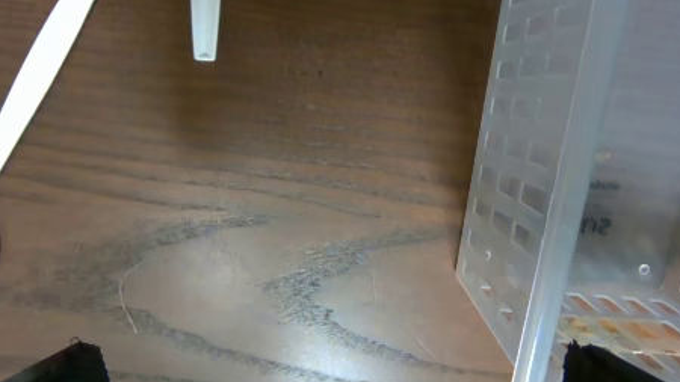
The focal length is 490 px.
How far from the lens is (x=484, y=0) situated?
19.7cm

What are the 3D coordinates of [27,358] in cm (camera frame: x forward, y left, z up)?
(20.4, 13.3, -7.2)

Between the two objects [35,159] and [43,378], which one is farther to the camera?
[35,159]

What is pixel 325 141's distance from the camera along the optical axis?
0.201 meters

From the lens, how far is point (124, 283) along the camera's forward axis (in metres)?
0.203

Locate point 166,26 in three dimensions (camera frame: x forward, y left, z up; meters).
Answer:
(0.185, 0.066, 0.062)

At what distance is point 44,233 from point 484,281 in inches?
6.88

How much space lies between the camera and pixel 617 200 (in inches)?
8.65

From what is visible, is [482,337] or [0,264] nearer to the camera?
[0,264]

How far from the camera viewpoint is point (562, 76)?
0.432 ft

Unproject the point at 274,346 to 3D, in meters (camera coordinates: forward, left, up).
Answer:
(0.216, 0.029, -0.069)

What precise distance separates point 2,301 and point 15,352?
0.078 feet

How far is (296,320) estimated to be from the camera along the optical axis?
21.5 cm

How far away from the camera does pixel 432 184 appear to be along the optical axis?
8.28 inches

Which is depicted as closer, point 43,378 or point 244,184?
point 43,378

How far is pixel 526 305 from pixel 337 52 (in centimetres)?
11.7

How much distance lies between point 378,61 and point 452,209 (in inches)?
2.77

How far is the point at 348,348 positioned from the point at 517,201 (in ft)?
0.351

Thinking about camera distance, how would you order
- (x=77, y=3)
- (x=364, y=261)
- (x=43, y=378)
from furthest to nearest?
(x=364, y=261) → (x=77, y=3) → (x=43, y=378)

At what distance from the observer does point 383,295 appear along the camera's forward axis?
218 millimetres

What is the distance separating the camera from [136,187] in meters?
0.196

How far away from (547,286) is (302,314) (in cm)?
11.5

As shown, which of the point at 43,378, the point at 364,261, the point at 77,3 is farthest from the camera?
the point at 364,261
